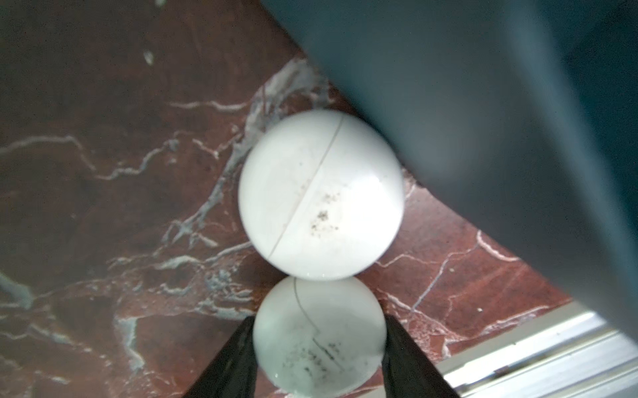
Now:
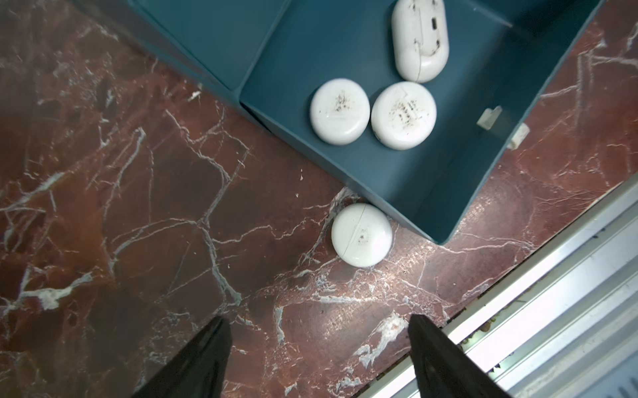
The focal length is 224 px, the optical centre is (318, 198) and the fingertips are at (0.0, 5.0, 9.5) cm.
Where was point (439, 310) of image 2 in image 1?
[437, 345]
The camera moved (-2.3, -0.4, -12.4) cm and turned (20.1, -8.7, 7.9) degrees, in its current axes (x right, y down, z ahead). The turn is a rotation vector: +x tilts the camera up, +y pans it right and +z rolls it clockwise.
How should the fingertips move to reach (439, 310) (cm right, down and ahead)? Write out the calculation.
Same point in image 1: (437, 345)
Lens distortion: small
Corrected for the turn = (437, 345) rotated by (-20.1, 8.7, -7.9) degrees = (589, 502)
Disparity in y = 502 − 310 = 192 px
Pixels from centre = 502 − 198 = 304 px
Depth = (focal length × move down − pixels from centre × move ahead) / disparity = (224 × (-0.4) − 304 × (-12.4)) / 192 = (-89.6 − (-3769.6)) / 192 = 3680 / 192 = 19.2 cm
Right of the camera ≈ 10.4 cm
Down from the camera ≈ 9.1 cm
Offset = (right, down, depth) − fingertips = (10.4, 9.1, 19.2) − (0.0, 5.0, 9.5) = (10.4, 4.1, 9.7) cm
Between the fingers? no
